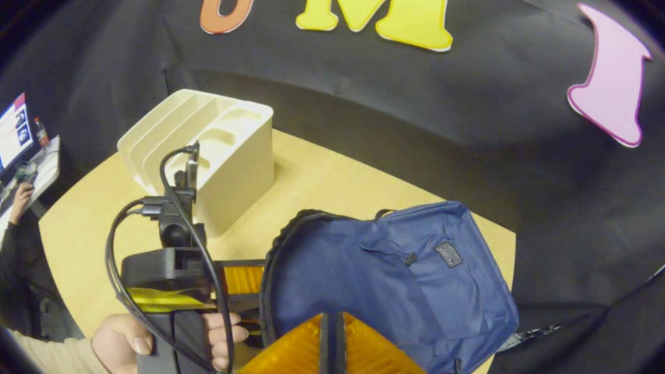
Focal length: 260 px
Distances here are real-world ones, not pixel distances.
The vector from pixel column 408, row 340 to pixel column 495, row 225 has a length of 41.0 cm.
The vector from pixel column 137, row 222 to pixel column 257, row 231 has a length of 32.0 cm.
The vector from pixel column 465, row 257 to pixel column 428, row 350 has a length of 18.3 cm.
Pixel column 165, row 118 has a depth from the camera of 50.6 cm.
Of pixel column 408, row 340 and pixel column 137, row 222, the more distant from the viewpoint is pixel column 137, row 222.
